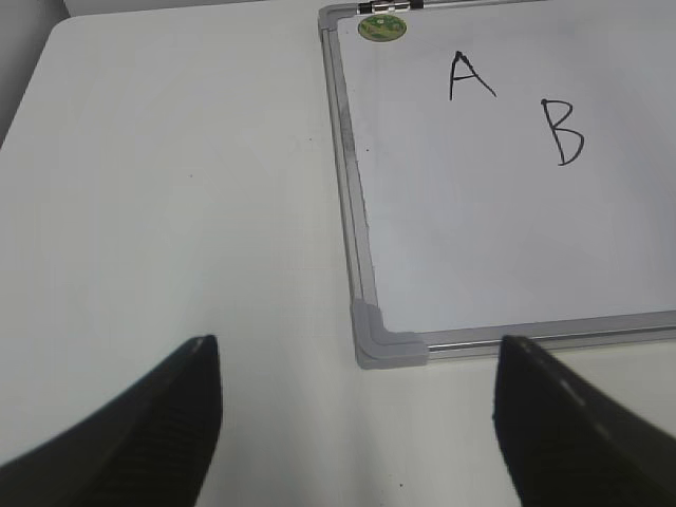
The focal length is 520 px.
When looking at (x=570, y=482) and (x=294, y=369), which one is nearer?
(x=570, y=482)

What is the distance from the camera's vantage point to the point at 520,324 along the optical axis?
14.56 inches

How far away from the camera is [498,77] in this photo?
0.541m

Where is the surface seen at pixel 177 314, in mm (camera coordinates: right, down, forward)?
(-120, 59, 391)

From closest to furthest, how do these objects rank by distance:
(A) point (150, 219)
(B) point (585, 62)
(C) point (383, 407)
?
(C) point (383, 407)
(A) point (150, 219)
(B) point (585, 62)

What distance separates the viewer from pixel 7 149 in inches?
20.03

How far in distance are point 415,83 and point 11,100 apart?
443 mm

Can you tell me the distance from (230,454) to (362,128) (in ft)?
1.020

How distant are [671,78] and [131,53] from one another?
57.8 centimetres

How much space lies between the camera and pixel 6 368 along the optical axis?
1.212ft

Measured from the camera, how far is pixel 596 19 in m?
0.597

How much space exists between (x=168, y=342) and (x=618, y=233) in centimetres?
35.5

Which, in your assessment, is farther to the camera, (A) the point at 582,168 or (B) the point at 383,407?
(A) the point at 582,168

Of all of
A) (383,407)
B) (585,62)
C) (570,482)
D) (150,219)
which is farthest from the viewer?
(585,62)

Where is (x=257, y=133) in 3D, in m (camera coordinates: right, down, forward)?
(-0.079, -0.101, 0.510)

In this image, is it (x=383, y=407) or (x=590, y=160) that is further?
(x=590, y=160)

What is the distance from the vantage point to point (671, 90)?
51.8cm

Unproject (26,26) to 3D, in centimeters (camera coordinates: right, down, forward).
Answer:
(-37.0, -24.9, 62.2)

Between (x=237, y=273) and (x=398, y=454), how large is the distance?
0.594 ft

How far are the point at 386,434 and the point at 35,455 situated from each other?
0.286 meters

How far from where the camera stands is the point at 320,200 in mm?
455

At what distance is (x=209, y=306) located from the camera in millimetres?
394

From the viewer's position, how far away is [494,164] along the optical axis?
1.531 feet
